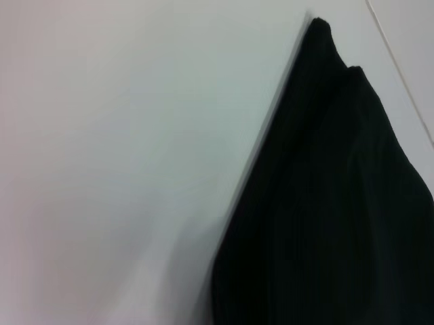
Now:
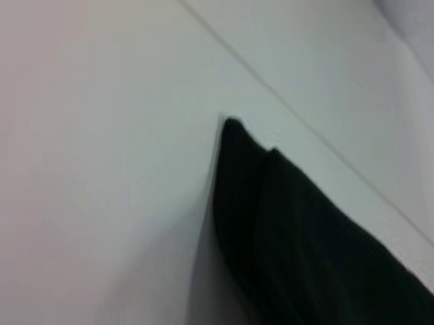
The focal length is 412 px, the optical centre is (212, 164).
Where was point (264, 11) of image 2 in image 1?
out of view
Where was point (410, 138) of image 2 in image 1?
out of view
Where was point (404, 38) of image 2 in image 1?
out of view
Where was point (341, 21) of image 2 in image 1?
out of view
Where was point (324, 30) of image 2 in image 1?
out of view
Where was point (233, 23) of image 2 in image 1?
out of view
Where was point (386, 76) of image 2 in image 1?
out of view
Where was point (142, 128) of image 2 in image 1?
out of view
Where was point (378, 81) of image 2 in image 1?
out of view
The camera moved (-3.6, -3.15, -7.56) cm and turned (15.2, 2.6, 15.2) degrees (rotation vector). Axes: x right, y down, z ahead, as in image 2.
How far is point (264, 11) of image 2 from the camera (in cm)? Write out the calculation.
Match in image 1: out of view, so can't triangulate
Depth ≈ 43.6 cm
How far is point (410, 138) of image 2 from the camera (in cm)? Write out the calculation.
Match in image 1: out of view, so can't triangulate
Depth ≈ 65.5 cm
